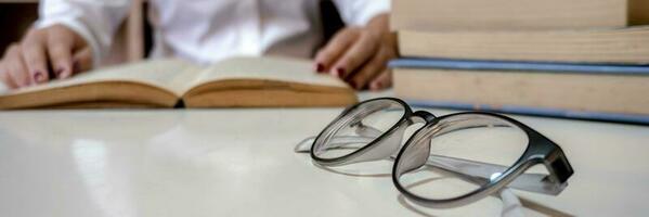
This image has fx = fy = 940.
Query: Which one is more distant from the lens: the eyeglasses or the point at (x=627, y=42)?
Result: The point at (x=627, y=42).
Query: How far does the camera sit from the point at (x=539, y=114)?
Result: 62.0cm.
Query: From the eyeglasses near (x=443, y=152), how far is the point at (x=478, y=53)?
Result: 18.5cm.
Query: camera to the point at (x=475, y=62) distance pls
Result: 63.7cm.
Query: Depth to the point at (x=478, y=53), please.
Result: 63.5cm.
Query: How far is the point at (x=475, y=62) to the point at (x=627, y=42)?
Result: 11.5cm.
